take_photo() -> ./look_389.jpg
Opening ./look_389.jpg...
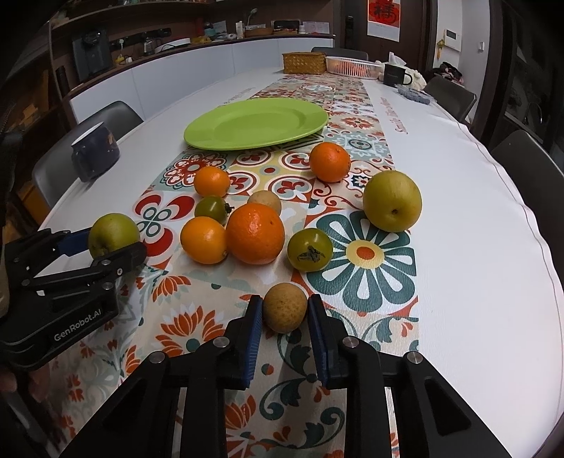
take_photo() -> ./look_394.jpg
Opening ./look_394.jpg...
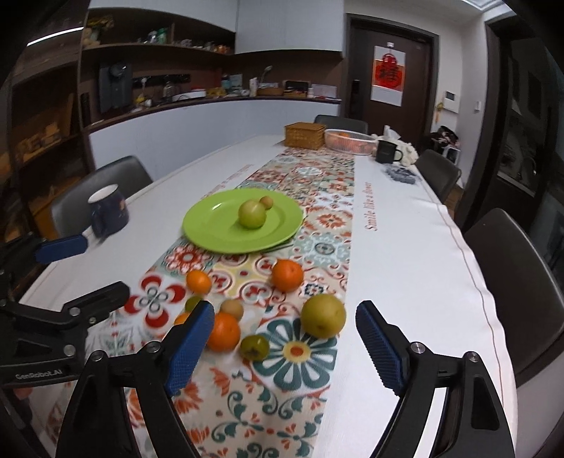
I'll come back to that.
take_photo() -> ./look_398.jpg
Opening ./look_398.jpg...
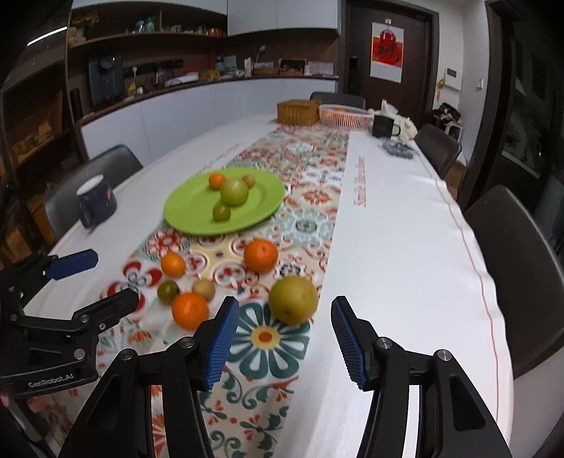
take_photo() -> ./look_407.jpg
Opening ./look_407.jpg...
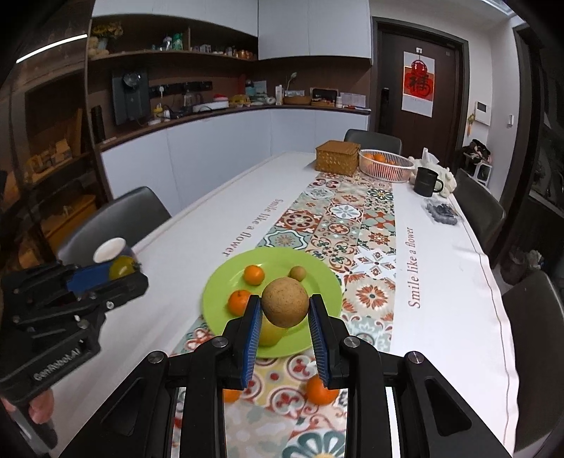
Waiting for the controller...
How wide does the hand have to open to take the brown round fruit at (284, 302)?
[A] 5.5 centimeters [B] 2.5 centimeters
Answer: B
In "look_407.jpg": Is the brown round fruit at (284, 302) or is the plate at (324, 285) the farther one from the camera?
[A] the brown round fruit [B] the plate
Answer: B
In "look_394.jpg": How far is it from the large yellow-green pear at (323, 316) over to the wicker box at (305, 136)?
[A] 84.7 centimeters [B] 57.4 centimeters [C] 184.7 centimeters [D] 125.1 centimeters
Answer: A
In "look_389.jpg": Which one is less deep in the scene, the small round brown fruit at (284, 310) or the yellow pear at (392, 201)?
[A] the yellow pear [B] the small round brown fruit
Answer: B
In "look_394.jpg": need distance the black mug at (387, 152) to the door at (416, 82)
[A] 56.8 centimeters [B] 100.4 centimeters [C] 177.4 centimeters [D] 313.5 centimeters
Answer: C
